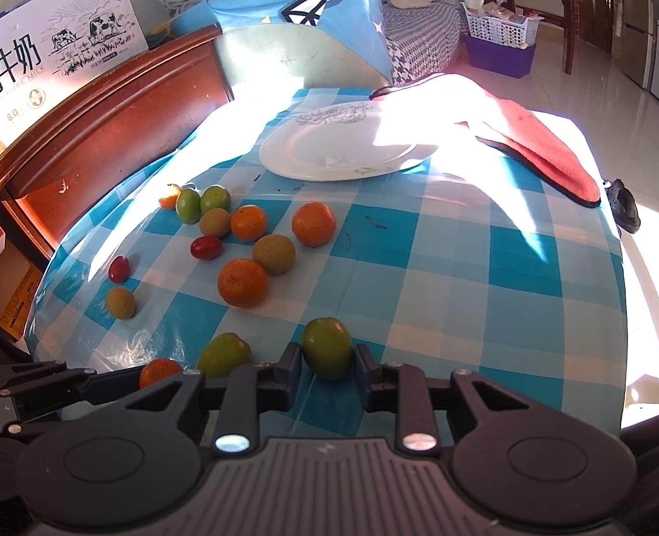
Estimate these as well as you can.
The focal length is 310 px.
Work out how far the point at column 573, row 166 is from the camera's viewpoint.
Approximately 218 millimeters.
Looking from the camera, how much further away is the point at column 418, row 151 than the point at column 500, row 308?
Approximately 101 millimeters.
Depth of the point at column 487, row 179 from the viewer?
Approximately 257 millimeters.
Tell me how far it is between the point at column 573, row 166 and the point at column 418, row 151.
Approximately 156 millimeters.
